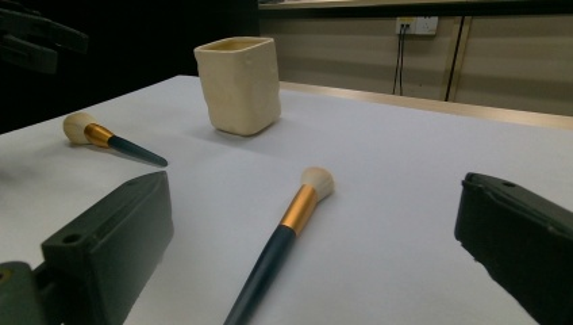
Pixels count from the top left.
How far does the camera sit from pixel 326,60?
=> Around 1.569 metres
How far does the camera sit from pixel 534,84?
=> Around 1.176 metres
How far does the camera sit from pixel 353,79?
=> Around 1.540 metres
